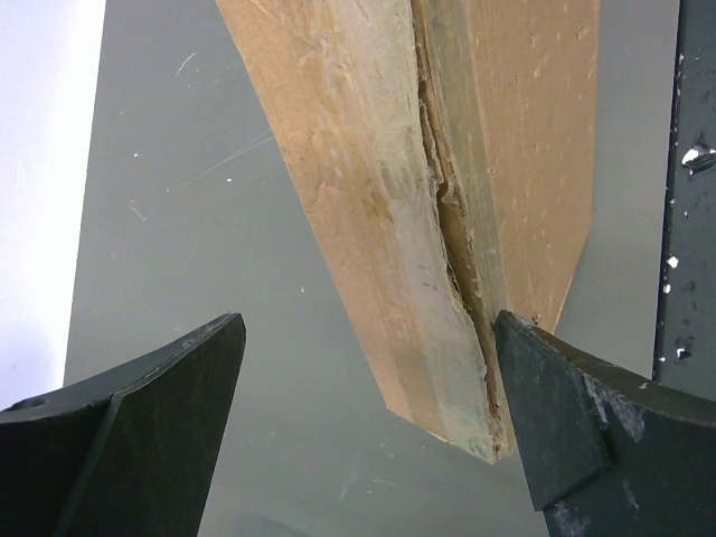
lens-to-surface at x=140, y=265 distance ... 55.7 cm
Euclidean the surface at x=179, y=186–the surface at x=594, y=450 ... 53.7 cm
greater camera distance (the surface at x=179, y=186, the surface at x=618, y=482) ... the surface at x=179, y=186
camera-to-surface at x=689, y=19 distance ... 28.2 cm
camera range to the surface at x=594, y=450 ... 8.3 cm
